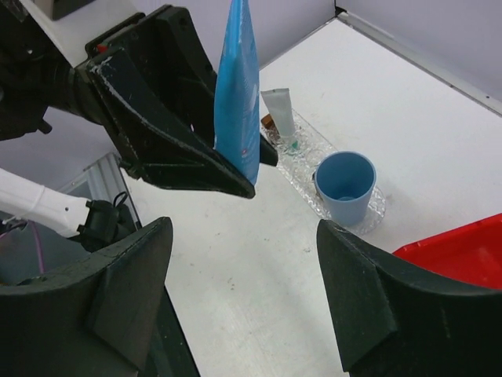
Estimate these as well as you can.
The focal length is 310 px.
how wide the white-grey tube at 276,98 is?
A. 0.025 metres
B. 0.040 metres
B. 0.040 metres
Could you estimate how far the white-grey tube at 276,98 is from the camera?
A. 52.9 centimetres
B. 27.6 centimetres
A. 52.9 centimetres
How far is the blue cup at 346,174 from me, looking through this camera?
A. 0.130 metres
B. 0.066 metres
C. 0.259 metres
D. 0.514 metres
D. 0.514 metres
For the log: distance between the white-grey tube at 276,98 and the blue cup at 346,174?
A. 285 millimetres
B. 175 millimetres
B. 175 millimetres
